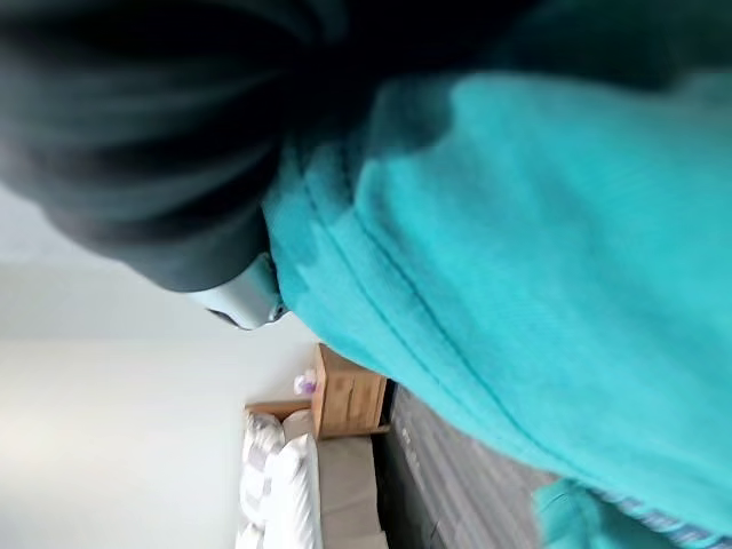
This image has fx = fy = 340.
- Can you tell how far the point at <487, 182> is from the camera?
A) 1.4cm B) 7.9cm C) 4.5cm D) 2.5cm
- B
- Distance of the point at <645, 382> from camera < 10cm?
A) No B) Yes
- B
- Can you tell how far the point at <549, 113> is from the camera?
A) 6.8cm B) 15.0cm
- A
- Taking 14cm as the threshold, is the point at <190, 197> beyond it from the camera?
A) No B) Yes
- A
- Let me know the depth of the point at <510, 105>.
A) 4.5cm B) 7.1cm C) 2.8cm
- B
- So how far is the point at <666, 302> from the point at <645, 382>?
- 2.0cm
